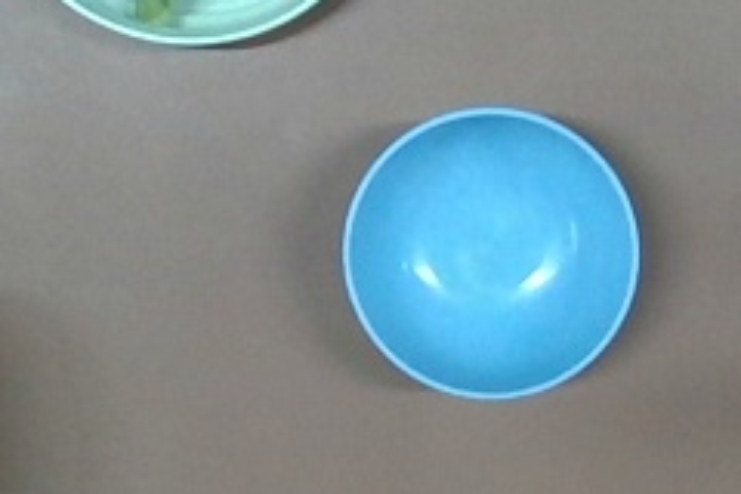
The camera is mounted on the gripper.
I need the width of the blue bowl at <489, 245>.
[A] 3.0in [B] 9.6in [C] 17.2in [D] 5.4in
[D] 5.4in

